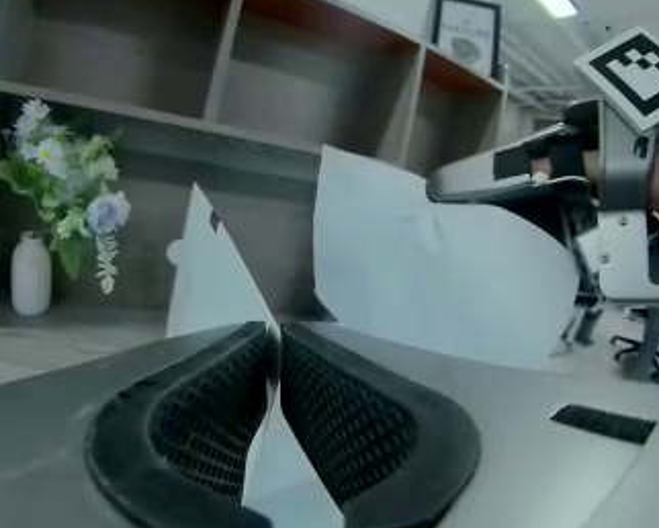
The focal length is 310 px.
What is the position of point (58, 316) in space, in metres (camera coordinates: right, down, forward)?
(-0.402, 0.108, 0.377)

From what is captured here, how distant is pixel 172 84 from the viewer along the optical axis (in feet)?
1.219

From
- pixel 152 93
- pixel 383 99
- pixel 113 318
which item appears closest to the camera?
pixel 152 93

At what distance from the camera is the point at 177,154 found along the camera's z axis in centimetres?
41.8

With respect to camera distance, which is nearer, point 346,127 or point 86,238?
point 86,238

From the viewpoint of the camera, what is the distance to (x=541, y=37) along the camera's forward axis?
256.0 centimetres

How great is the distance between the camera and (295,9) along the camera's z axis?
35.1 centimetres

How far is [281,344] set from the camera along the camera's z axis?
113mm

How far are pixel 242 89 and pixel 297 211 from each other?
0.802ft

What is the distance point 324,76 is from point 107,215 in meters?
0.427

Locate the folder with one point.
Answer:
(207, 265)

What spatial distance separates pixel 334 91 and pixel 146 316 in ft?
1.718

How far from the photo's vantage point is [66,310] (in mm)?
398

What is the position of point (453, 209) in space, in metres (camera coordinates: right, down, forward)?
(0.086, -0.034, 0.210)

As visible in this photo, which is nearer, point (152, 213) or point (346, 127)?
point (152, 213)

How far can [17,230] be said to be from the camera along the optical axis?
337 mm

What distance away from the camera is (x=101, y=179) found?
1.006 feet

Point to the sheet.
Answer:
[426,265]
